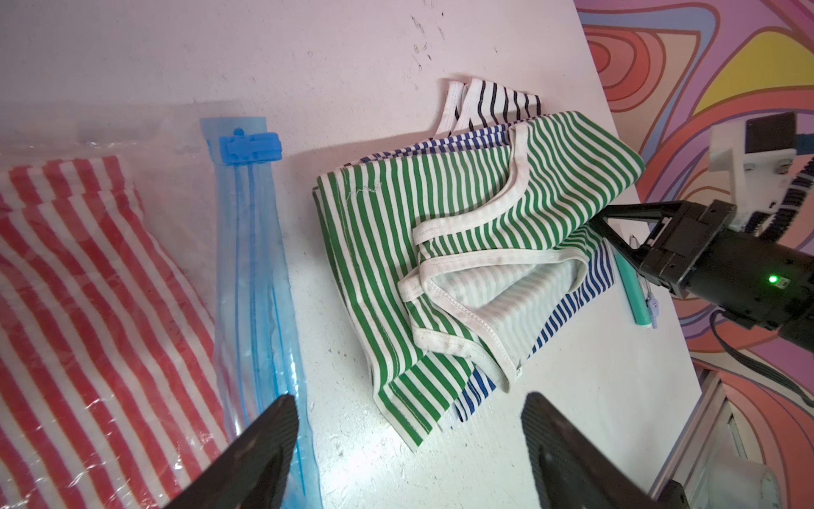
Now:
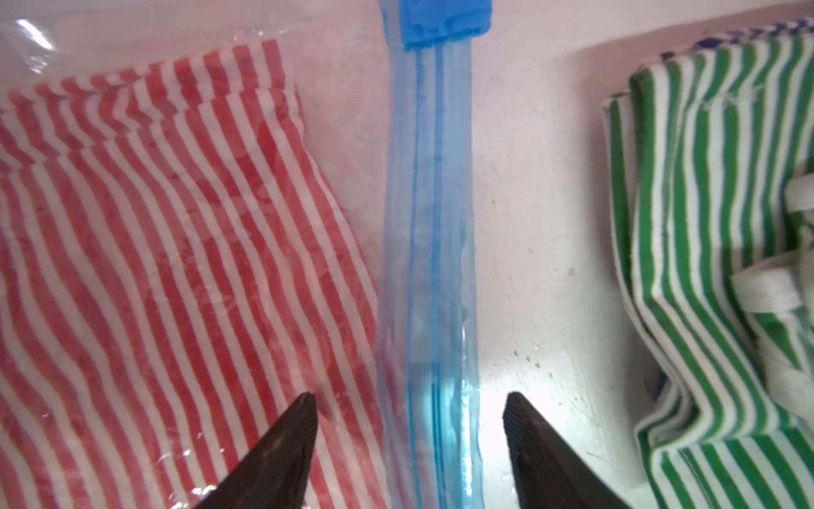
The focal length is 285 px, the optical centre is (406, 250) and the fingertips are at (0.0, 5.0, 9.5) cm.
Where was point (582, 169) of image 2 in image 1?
[308, 225]
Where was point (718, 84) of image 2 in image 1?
[361, 183]
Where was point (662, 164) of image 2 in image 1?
[340, 227]
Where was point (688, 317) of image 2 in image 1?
[376, 311]
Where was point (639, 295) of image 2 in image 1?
[349, 304]
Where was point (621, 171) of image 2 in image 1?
[325, 228]
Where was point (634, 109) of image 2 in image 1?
[321, 196]
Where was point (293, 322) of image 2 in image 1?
[140, 364]
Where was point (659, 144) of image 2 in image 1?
[334, 216]
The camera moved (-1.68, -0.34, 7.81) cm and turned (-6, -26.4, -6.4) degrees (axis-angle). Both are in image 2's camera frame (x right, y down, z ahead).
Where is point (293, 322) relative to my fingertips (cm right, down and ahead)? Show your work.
Match in image 1: (140, 364)
Lens distortion: small, but non-square pixels can throw off triangulation
Depth by eye ~ 12.0 cm
Right of the camera = (x - centre x) * depth / focal length = (293 - 406) * 12.0 / 285 = -4.8 cm
Down from the camera = (y - centre y) * depth / focal length = (322 - 250) * 12.0 / 285 = 3.0 cm
Offset = (right, down, depth) - fingertips = (-4.8, 3.0, 12.0) - (0.0, 5.0, 9.5) = (-4.8, -2.0, 2.5) cm
Between the fingers? no
